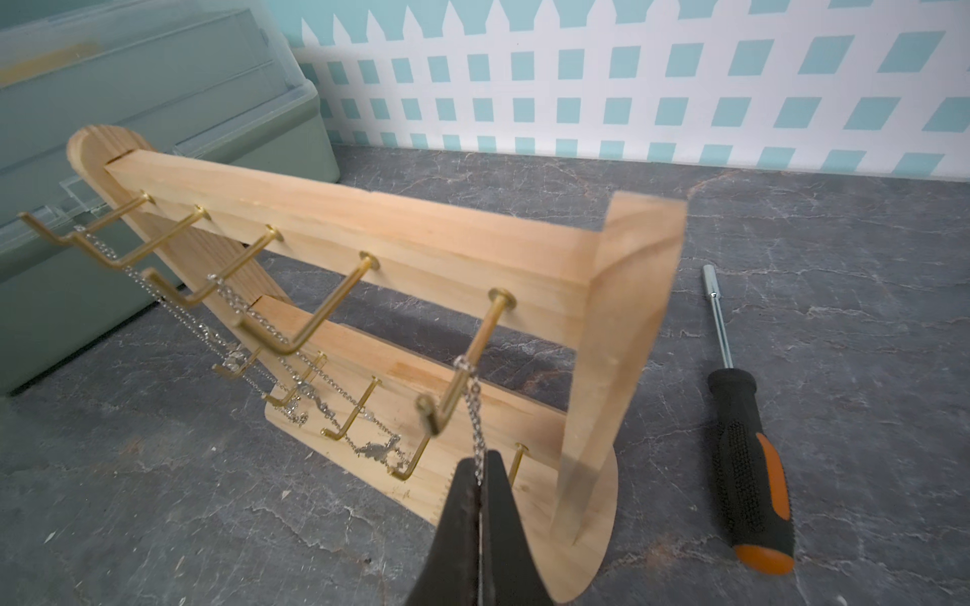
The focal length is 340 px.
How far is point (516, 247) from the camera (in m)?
0.073
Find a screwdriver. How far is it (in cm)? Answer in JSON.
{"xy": [753, 489], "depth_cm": 17.0}
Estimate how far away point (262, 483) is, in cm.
23.6
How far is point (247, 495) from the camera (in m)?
0.231
